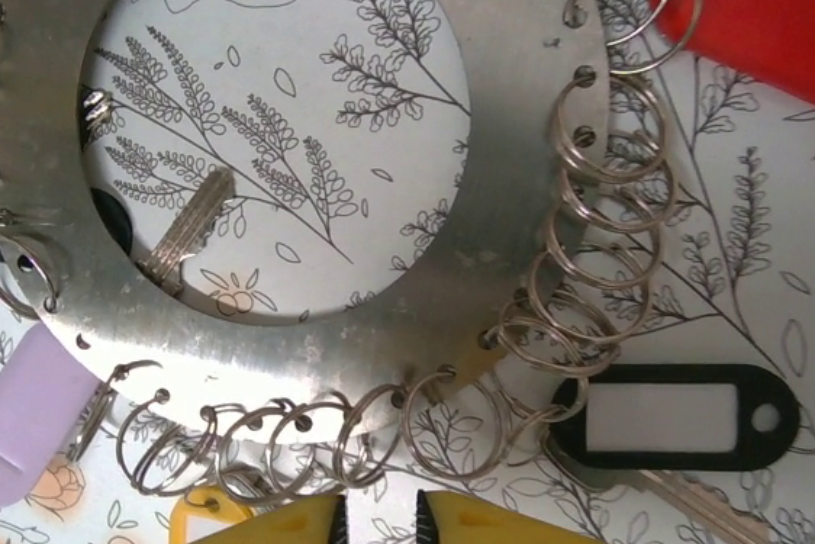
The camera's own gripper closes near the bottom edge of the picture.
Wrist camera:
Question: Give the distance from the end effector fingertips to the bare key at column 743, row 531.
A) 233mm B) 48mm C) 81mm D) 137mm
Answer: C)

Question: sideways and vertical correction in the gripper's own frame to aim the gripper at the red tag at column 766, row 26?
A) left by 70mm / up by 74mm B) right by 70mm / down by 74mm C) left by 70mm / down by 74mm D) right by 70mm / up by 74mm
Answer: D)

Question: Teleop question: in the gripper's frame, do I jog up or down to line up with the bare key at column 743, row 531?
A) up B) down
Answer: B)

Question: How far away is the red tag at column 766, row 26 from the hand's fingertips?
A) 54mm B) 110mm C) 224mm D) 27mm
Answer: B)

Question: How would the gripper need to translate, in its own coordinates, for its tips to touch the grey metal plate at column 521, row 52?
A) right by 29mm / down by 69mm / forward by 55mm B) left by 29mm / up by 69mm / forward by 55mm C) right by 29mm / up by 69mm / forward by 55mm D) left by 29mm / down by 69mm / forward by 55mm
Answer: C)

